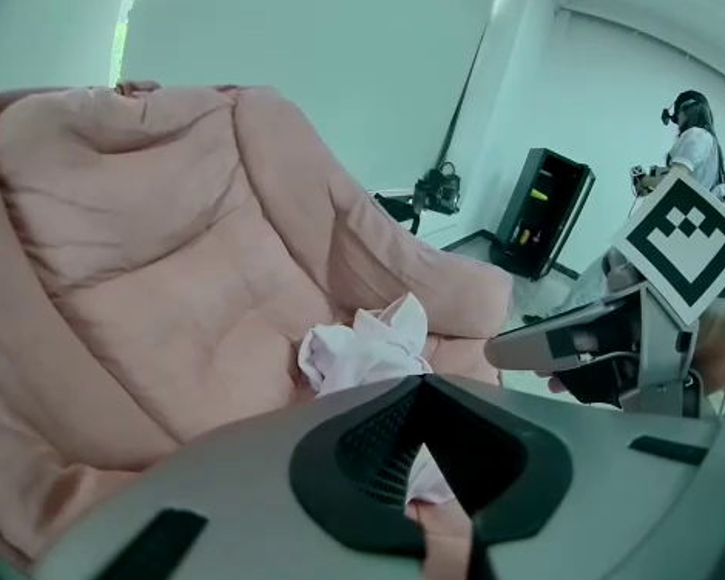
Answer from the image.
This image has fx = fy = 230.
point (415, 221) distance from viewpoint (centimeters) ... 119.5
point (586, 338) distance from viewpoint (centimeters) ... 9.9
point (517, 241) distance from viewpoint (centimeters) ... 165.1
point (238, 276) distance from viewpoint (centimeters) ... 36.4
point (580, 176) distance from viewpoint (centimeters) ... 110.1
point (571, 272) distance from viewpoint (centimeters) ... 175.9
